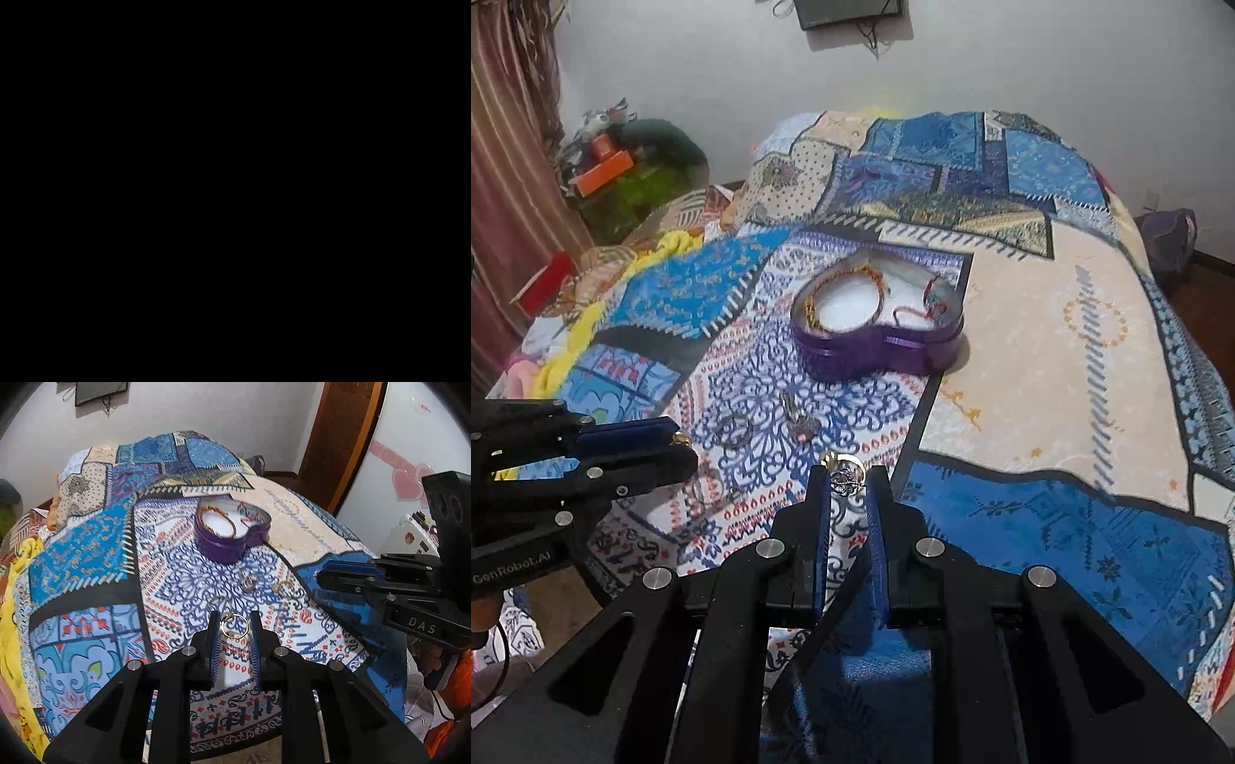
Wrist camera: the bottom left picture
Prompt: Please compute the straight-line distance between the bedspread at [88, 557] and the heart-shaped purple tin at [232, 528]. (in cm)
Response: Best guess: 19.2 cm.

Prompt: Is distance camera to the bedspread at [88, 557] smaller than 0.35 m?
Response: yes

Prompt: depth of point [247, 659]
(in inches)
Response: Close to 5.3 in.

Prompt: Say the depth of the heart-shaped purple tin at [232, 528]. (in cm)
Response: Roughly 21.3 cm from the viewpoint.

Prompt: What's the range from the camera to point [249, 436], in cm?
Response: That's 138.5 cm.

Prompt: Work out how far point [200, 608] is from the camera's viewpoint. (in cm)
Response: 16.1 cm or so.

